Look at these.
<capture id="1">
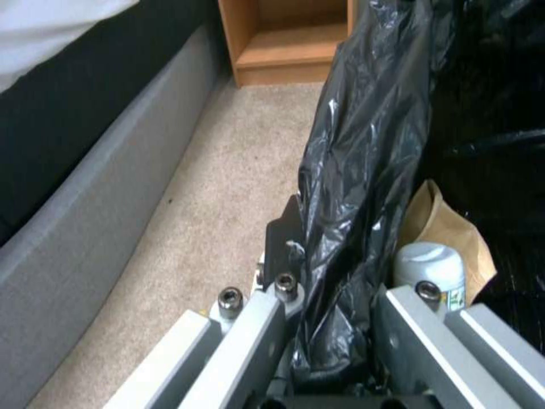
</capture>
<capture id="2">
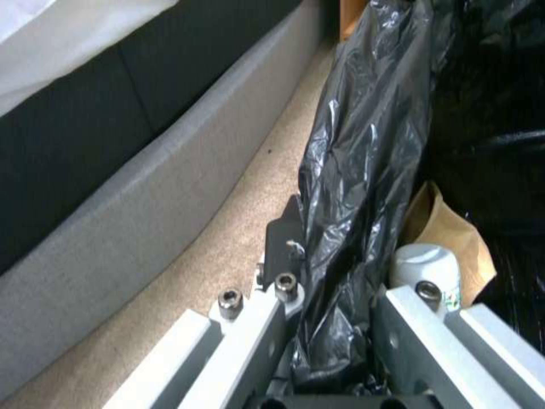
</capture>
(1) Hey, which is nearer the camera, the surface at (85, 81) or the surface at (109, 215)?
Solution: surface at (85, 81)
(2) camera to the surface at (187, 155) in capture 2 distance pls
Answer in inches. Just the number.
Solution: 19.8
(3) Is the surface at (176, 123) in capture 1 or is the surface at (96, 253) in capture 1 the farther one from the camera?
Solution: surface at (176, 123) in capture 1
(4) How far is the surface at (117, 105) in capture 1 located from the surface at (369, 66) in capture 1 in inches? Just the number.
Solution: 23.5
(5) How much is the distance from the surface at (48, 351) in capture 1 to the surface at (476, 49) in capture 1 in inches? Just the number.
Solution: 25.4
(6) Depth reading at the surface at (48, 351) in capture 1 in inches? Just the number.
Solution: 18.7
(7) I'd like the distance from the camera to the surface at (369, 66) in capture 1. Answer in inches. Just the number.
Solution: 4.0
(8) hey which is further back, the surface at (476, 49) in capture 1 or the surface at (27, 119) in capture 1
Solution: surface at (27, 119) in capture 1
